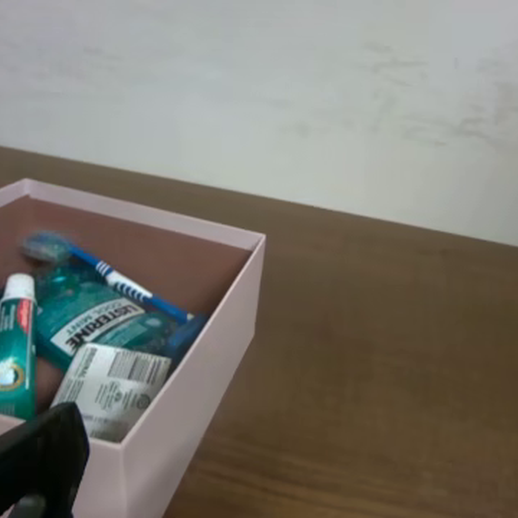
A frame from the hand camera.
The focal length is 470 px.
Q1. How much more must the gripper move forward for its fingers to be level with the toothpaste tube @ (12, 376)?
Options: 6.8cm | 14.2cm
A1. 14.2cm

Q2. How far are the gripper fingertips from the toothbrush?
Options: 55.2cm | 20.0cm | 33.2cm | 91.6cm
A2. 33.2cm

Q3. Looking at the gripper, is the toothpaste tube @ (12, 376) off to its left or its right?
Options: right | left
A3. left

